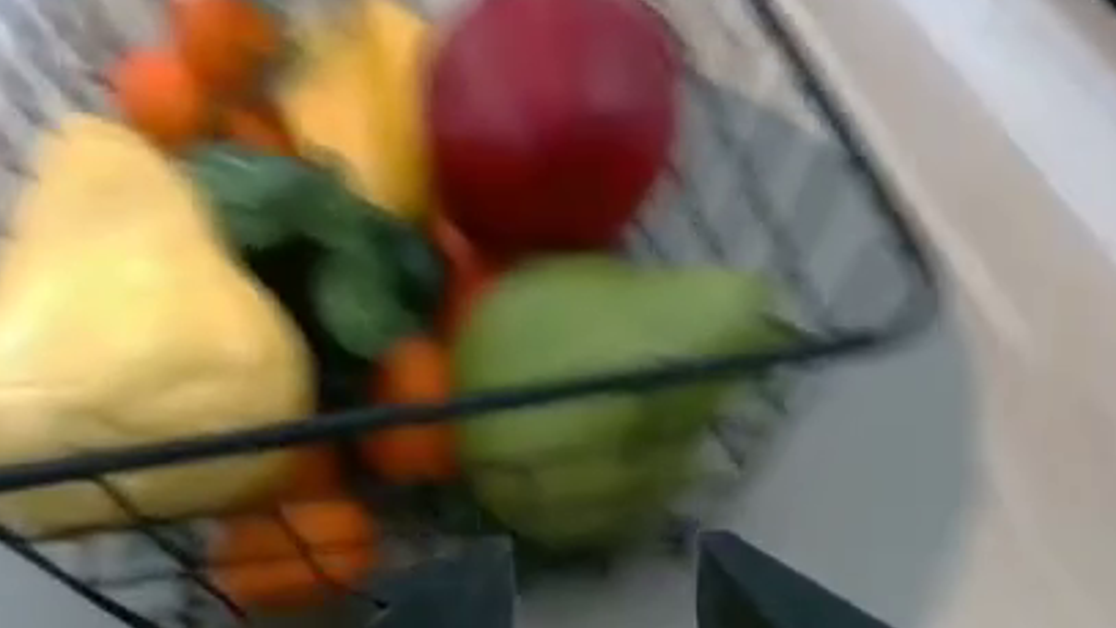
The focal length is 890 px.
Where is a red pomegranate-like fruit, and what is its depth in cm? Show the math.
Pixel: (555, 72)
Edge pixels: (429, 109), (675, 109)
Size in pixels = 675 − 429 = 246 px
Real size ≈ 7.0 cm
Depth = focal length × real size / size in pixels = 890 × 7.0 / 246 = 25.3 cm
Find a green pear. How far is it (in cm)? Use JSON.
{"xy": [579, 462], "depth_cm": 21.8}
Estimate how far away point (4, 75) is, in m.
0.434
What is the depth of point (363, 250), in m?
0.244
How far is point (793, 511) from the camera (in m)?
0.275
